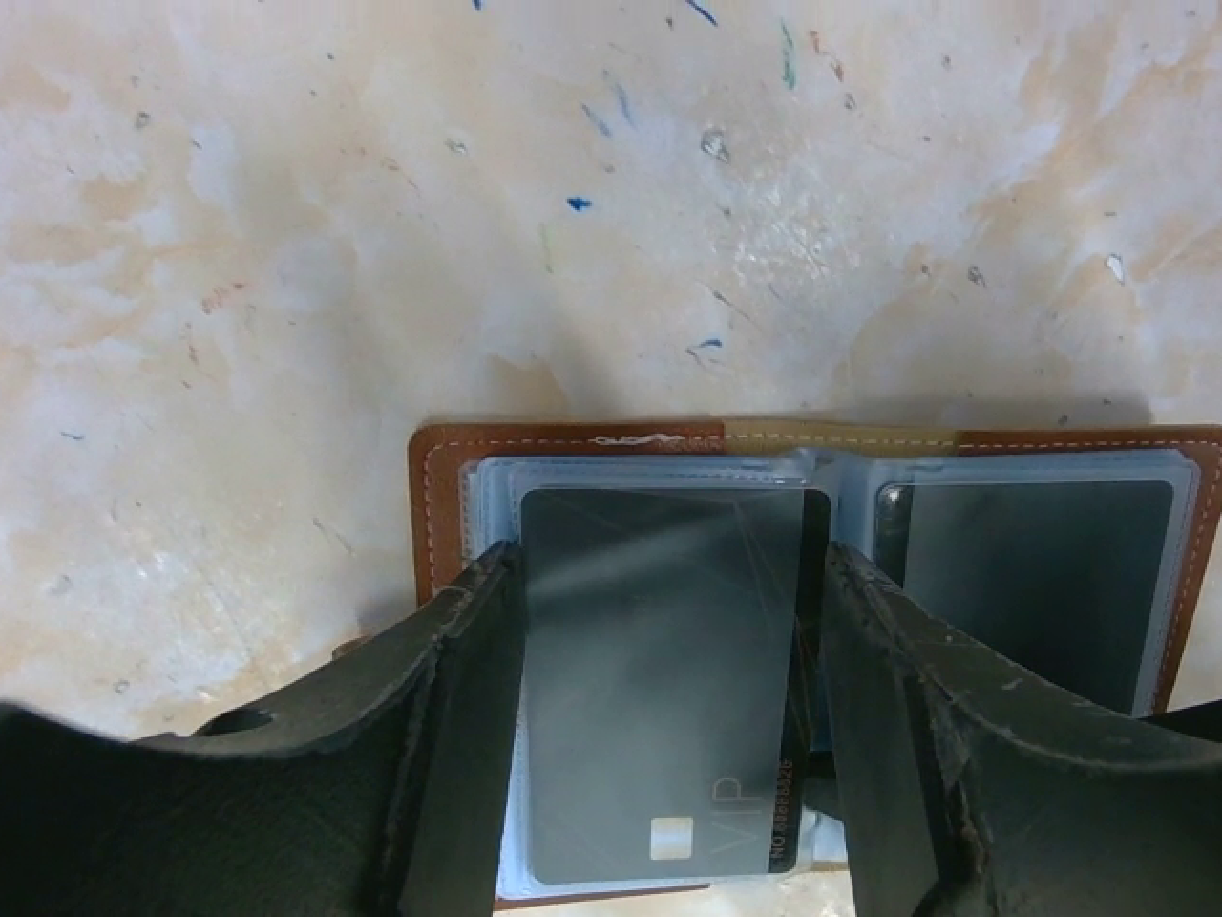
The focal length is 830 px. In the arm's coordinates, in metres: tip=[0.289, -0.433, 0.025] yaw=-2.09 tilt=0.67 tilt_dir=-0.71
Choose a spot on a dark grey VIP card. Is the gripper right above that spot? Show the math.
Dark grey VIP card: at (671, 572)
Spot straight below the gripper: (676, 565)
Offset right in the picture: about -0.001 m
Offset up in the picture: about 0.000 m
Picture right, in the arm's axes = (cos(yaw), sin(yaw)) = (cos(-2.09), sin(-2.09)) = (-0.496, -0.868)
Picture up, in the arm's axes = (-sin(yaw), cos(yaw)) = (0.868, -0.496)
Move = offset right * picture right + offset up * picture up = -0.001 * (-0.496, -0.868) + 0.000 * (0.868, -0.496) = (0.000, 0.001) m
Goal = tip + move = (0.289, -0.433) + (0.000, 0.001) = (0.289, -0.432) m
Distance to move = sqrt(0.000^2 + 0.001^2) = 0.001 m
Lined up (within 0.02 m)? 0.001 < 0.02, so yes
